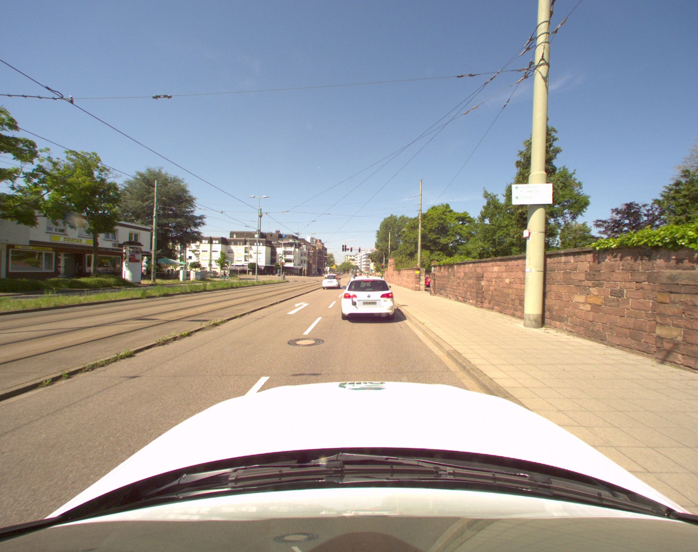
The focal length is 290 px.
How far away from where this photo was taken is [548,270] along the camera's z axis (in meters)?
7.25

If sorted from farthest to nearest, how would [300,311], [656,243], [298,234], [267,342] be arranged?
[298,234] → [300,311] → [267,342] → [656,243]

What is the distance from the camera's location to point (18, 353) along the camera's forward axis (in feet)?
18.5

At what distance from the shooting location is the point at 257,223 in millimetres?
33716

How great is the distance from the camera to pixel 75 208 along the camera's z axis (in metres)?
23.4

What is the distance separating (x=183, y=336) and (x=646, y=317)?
951 centimetres

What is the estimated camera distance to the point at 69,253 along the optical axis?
31.1m

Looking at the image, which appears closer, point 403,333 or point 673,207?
point 403,333

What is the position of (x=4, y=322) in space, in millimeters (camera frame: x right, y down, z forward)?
(-9923, 1317, 8609)

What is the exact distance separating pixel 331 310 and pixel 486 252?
3662 cm

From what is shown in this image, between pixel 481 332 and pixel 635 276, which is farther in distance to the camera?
pixel 481 332

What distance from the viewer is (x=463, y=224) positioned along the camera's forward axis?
51574mm

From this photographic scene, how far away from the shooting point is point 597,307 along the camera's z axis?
5.70 metres

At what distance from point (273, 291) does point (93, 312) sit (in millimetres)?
13966

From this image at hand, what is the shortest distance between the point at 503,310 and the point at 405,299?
636 cm

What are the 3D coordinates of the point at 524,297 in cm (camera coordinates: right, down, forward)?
(487, 60, 778)

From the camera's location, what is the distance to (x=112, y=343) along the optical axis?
644 centimetres

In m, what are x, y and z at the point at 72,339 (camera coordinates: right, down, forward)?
(-6.21, 1.40, 6.65)

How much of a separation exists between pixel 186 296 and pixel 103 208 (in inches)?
465

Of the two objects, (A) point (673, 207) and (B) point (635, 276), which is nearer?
(B) point (635, 276)

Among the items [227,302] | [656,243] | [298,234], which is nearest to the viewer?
[656,243]

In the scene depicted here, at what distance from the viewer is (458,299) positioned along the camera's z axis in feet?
46.7

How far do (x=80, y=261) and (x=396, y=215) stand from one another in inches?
1984
